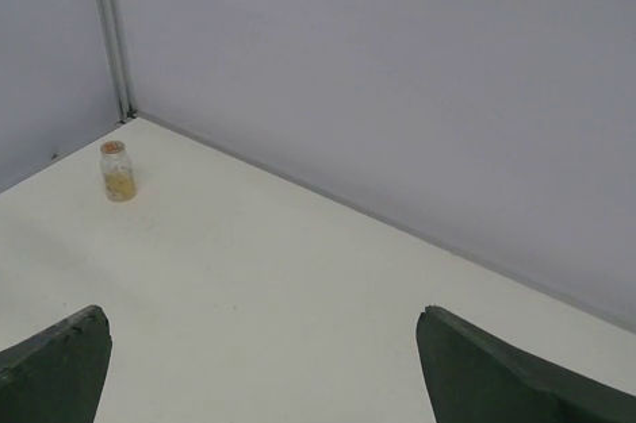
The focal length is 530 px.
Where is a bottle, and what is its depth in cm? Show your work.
Location: (115, 166)
Opposite edges: (110, 141), (123, 200)
Size in the image = √((123 − 110)² + (200 − 141)²) = 60 px
Physical size ≈ 10.1 cm
Distance from the camera = focal length × physical size / size in the image = 530 × 10.1 / 60 = 89.2 cm
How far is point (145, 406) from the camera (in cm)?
61.9
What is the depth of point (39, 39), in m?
0.928
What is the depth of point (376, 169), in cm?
85.1
